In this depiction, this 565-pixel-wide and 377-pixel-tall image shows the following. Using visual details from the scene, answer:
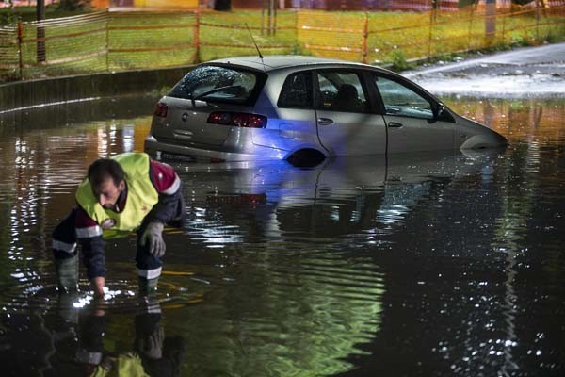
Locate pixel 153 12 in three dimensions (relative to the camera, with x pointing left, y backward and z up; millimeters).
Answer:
(4113, -40781, 5620)

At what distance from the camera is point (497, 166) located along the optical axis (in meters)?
14.8

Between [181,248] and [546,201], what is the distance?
4234 millimetres

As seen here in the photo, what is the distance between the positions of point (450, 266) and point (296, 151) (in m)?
4.92

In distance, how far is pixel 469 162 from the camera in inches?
589

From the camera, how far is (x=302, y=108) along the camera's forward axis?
1381cm

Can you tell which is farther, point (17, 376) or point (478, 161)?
point (478, 161)

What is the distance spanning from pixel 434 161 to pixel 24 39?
12.2 metres

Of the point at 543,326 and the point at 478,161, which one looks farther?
the point at 478,161

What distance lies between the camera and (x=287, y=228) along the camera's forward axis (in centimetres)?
1064

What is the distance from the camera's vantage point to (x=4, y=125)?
60.0ft

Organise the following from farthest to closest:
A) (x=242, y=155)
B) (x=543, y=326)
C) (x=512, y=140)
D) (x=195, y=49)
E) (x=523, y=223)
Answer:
(x=195, y=49), (x=512, y=140), (x=242, y=155), (x=523, y=223), (x=543, y=326)

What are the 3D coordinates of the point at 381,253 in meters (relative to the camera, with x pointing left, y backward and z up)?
(-0.75, -9.64, -0.49)

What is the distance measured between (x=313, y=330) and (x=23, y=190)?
19.4ft

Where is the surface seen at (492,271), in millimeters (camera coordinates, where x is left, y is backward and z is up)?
(-1490, -9023, -590)

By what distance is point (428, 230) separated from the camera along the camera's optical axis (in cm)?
1066

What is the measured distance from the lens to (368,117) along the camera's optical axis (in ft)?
47.0

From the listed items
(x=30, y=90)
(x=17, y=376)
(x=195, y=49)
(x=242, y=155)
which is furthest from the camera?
(x=195, y=49)

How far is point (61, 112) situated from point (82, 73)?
338 cm

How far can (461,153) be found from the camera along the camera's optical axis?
1555cm

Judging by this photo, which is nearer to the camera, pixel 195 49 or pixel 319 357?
pixel 319 357

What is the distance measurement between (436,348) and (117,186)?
6.38 ft

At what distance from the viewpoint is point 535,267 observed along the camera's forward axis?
30.2ft
